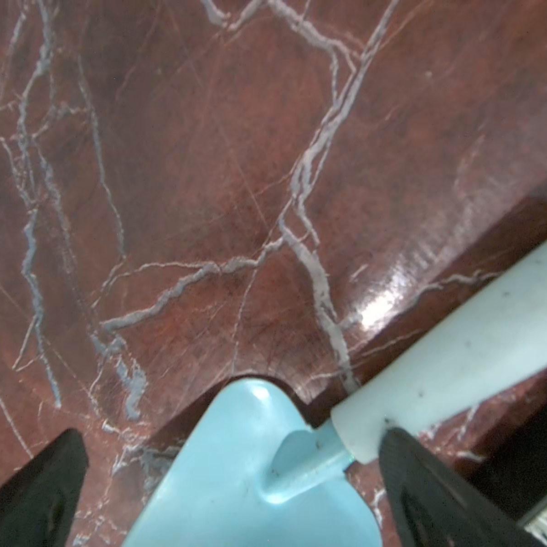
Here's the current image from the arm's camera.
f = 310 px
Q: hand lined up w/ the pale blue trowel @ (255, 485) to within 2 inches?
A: Yes.
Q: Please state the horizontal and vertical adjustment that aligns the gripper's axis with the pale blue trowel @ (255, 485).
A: Right 0.3 inches / down 1.3 inches.
